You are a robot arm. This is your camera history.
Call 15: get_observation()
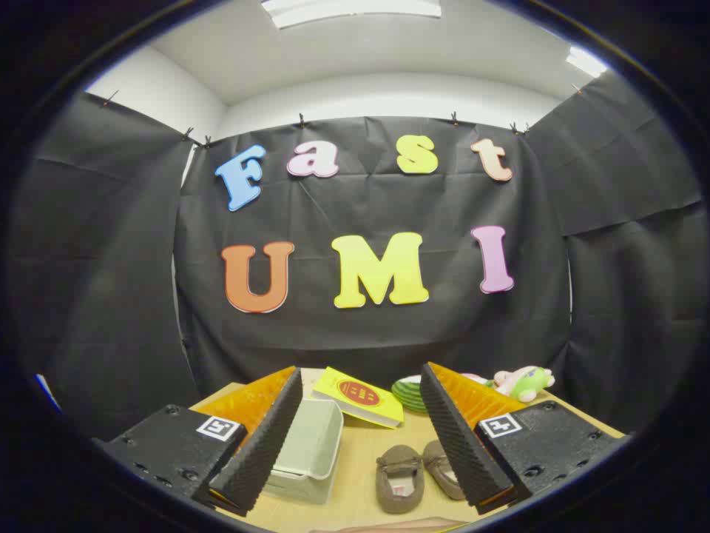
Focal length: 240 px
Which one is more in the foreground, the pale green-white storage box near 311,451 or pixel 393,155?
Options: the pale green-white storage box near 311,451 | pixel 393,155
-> the pale green-white storage box near 311,451
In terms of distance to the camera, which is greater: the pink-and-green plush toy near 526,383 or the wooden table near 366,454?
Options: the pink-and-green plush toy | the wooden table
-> the pink-and-green plush toy
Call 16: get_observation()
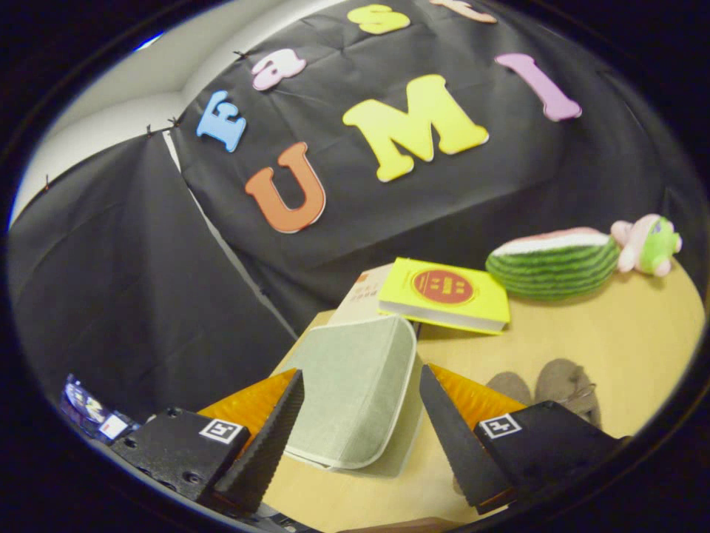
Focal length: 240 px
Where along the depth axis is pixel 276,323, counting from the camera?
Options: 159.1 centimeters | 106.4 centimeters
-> 106.4 centimeters
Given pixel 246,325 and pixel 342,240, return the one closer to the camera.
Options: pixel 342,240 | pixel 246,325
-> pixel 342,240
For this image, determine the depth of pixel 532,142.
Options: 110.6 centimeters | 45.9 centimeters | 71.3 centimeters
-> 45.9 centimeters
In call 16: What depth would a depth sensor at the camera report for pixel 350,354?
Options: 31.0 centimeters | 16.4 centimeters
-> 31.0 centimeters
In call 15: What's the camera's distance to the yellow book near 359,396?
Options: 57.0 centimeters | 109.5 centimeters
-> 57.0 centimeters
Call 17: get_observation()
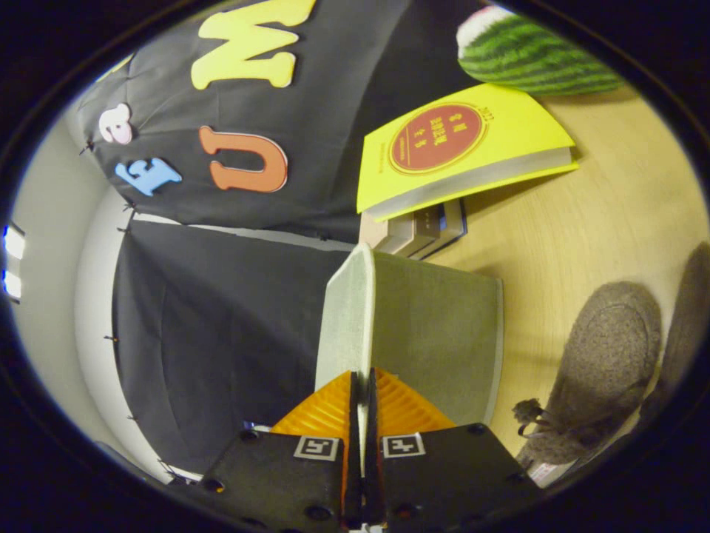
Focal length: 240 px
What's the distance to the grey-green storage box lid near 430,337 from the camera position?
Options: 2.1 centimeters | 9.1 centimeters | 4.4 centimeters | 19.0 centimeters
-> 19.0 centimeters
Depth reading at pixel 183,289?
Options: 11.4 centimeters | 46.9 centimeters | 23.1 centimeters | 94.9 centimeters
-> 94.9 centimeters
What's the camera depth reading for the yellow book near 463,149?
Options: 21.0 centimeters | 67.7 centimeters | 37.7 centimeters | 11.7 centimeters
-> 21.0 centimeters
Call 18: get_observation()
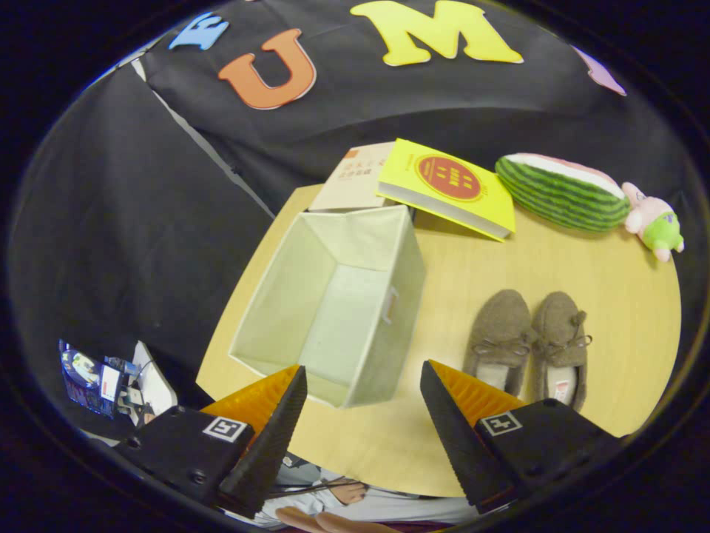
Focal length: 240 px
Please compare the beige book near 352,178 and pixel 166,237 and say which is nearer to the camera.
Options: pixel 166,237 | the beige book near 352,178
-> the beige book near 352,178
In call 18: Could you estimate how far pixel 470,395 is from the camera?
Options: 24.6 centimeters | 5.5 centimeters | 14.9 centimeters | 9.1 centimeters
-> 9.1 centimeters
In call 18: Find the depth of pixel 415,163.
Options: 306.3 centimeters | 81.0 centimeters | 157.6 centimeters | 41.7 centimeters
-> 41.7 centimeters
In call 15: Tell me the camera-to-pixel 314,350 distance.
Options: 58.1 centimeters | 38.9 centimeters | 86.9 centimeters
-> 86.9 centimeters
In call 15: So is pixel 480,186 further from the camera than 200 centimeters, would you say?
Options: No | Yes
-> No
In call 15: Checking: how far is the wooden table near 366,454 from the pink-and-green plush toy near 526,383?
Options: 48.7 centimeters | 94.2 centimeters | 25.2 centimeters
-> 48.7 centimeters
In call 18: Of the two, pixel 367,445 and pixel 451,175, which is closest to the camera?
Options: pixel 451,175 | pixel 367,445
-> pixel 367,445
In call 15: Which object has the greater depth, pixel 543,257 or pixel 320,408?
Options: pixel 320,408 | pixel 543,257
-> pixel 543,257
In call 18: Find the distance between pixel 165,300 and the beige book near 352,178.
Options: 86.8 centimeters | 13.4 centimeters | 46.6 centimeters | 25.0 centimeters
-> 86.8 centimeters
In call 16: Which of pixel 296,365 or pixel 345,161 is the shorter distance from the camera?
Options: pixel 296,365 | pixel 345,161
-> pixel 296,365
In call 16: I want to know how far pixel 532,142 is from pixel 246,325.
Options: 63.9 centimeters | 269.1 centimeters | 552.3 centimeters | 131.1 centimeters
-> 131.1 centimeters
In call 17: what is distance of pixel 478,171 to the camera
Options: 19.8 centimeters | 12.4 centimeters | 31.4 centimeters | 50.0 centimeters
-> 19.8 centimeters
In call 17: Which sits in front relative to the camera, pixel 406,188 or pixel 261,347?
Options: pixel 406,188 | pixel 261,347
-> pixel 406,188
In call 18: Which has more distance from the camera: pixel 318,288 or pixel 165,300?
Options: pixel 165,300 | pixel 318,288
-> pixel 165,300
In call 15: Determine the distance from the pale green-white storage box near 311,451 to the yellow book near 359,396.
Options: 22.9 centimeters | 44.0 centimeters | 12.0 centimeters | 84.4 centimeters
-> 22.9 centimeters
